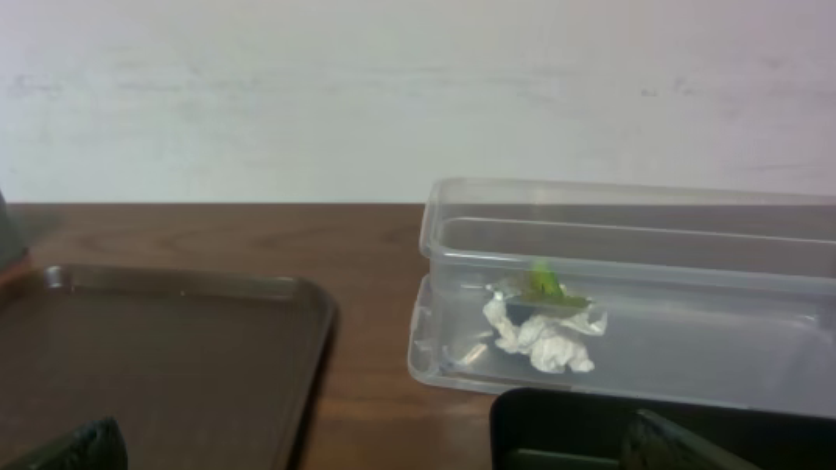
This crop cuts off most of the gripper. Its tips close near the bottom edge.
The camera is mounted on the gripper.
How far left/right must the TCP travel to sit in line with the black tray at (559, 430)?

Right 0.111 metres.

Going 0.16 metres along the direction the fingers point: short of the dark brown serving tray at (178, 352) still?

Yes.

side-to-side offset of the dark brown serving tray at (178, 352) from fingertips

Left 0.138 metres.

Along the direction of approach, how far does the black tray at (559, 430) lie ahead of the tips?

0.153 metres.

